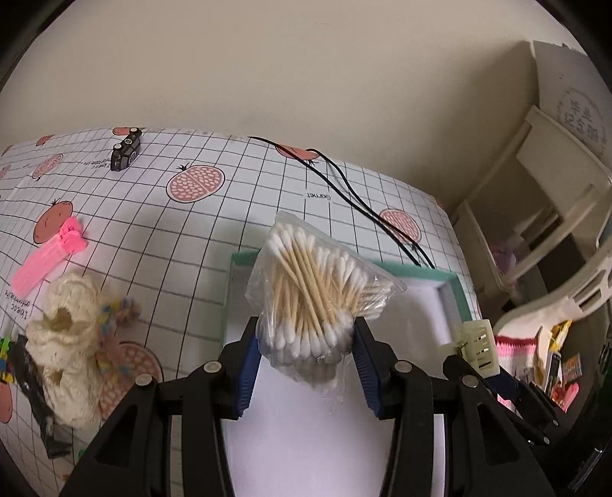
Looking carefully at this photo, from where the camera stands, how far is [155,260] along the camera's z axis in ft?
0.573

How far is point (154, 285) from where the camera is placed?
0.537 feet

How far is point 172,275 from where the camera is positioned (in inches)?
6.82

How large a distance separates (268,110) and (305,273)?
12.40 inches

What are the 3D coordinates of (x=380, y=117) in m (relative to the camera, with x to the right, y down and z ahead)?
(0.119, -0.230, 0.308)

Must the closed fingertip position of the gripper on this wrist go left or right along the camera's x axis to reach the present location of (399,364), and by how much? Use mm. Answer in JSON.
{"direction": "right", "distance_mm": 35}

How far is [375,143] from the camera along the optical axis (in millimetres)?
346

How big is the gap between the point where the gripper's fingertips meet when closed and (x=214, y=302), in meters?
0.082

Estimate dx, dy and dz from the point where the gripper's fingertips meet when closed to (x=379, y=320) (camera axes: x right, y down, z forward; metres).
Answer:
(0.067, 0.017, 0.070)

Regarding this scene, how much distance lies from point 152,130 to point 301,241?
1.142 feet

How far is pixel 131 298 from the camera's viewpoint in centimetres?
15.1

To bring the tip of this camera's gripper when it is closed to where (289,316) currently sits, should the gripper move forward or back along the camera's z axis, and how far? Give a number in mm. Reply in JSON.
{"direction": "back", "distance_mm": 24}

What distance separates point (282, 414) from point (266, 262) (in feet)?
0.354

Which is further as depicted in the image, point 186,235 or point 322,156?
point 322,156

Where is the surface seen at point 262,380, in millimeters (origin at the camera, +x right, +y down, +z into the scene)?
(-29, 82, 149)

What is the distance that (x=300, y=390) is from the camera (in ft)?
0.496

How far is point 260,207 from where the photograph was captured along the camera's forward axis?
0.788 ft

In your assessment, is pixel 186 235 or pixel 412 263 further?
pixel 412 263

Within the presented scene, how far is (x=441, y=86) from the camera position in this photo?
0.789 ft

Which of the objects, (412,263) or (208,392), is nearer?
(208,392)

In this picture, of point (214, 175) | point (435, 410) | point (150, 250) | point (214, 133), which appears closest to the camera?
point (435, 410)

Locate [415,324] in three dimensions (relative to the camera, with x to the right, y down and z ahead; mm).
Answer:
(109, 60, 209)

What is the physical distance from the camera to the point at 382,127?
12.61 inches

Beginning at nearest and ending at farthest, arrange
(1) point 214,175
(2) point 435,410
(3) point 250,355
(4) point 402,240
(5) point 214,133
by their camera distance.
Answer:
(2) point 435,410 → (3) point 250,355 → (1) point 214,175 → (4) point 402,240 → (5) point 214,133

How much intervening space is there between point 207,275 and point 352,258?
12.2 centimetres

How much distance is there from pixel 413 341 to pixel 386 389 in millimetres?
152
